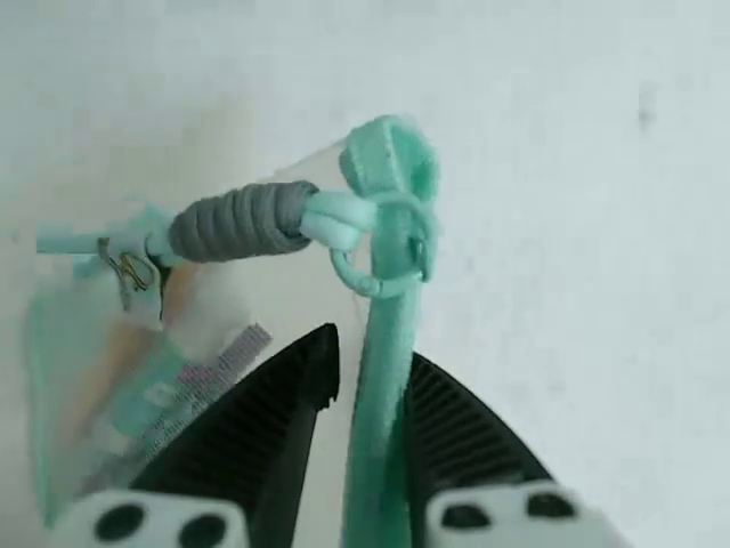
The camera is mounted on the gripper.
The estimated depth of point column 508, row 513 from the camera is 74 millimeters.
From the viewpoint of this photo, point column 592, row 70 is 273 millimeters away.
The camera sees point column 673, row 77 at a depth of 275 millimeters.
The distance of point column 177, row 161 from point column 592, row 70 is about 221 millimeters.
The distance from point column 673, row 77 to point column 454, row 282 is 162 millimeters.
